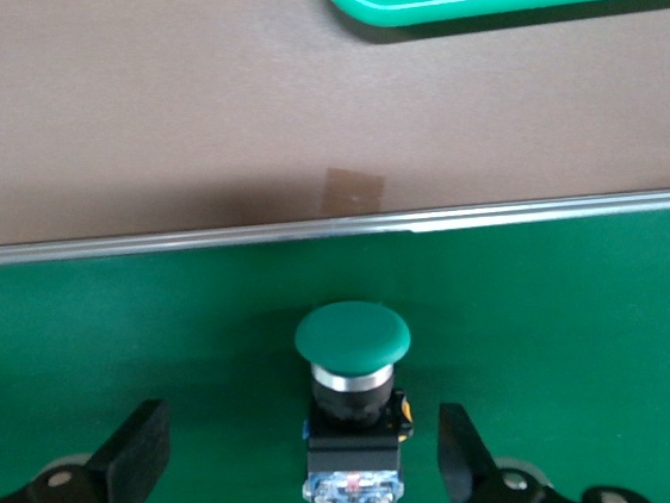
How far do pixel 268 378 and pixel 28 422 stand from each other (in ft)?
0.33

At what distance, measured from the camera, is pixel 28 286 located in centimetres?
17.2

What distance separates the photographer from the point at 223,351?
0.588ft

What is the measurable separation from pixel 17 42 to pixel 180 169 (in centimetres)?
9.2

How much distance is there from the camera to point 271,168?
229 mm

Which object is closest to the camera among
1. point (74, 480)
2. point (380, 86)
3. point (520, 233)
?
point (74, 480)

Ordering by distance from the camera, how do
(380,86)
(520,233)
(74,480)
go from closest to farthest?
(74,480)
(520,233)
(380,86)

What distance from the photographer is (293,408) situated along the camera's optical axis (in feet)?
0.61

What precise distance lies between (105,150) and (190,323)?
10.8 cm

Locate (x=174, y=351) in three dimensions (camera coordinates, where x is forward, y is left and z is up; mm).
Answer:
(180, 62, -39)

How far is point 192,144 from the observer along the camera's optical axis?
0.23 m

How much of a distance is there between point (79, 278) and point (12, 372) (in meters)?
0.05

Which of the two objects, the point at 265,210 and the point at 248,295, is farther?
the point at 265,210

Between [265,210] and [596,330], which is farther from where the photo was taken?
[265,210]

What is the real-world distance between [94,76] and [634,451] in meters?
0.29

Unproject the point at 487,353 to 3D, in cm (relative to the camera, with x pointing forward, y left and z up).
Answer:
(17.8, -5.9, -3.9)

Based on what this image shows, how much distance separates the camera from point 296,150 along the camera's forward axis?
0.23m

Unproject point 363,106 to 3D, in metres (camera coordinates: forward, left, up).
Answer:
(0.221, -0.014, 0.070)

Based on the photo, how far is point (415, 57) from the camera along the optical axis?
0.21m

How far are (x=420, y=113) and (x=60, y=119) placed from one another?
0.572 ft

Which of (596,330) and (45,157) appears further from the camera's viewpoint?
(45,157)

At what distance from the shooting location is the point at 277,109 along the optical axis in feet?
0.72

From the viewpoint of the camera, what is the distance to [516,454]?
19.0 centimetres
